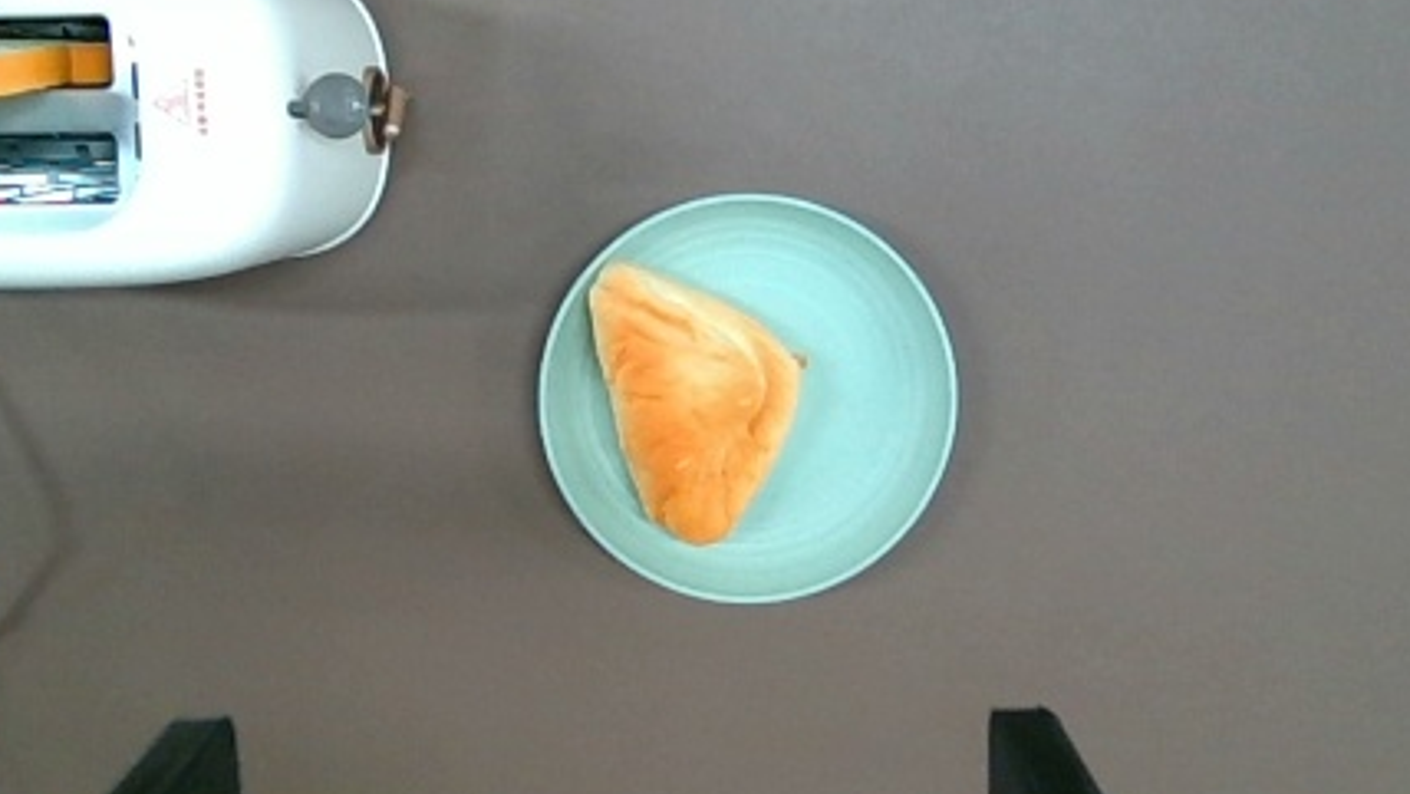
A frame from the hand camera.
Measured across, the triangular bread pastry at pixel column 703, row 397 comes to 0.09 meters.
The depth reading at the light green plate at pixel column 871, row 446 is 0.63 meters.
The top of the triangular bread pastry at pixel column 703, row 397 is 0.05 meters above the table.
